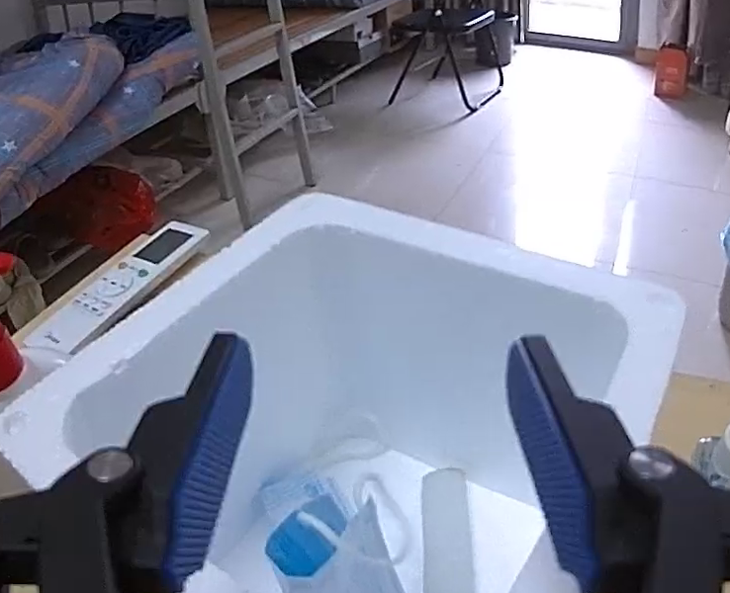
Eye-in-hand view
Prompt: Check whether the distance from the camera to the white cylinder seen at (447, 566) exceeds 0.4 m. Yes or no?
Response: no

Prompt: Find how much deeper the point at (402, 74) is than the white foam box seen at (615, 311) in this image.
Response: 2.52 m

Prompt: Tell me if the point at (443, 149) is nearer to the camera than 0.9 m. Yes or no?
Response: no

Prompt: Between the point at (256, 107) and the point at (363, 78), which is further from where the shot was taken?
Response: the point at (363, 78)

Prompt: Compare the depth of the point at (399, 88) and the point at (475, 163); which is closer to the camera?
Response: the point at (475, 163)

